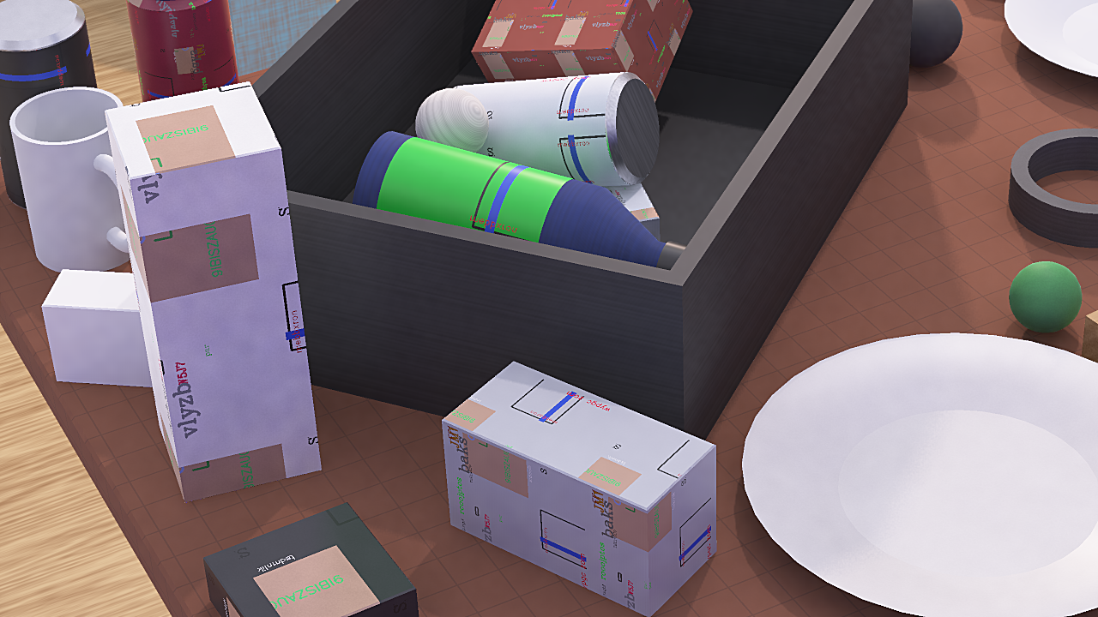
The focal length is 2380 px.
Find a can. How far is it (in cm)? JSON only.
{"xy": [574, 126], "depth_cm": 137.4}
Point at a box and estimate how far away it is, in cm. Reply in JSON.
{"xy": [581, 38], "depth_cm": 143.4}
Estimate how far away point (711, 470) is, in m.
1.153
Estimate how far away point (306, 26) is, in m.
3.294
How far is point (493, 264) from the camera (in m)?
1.212
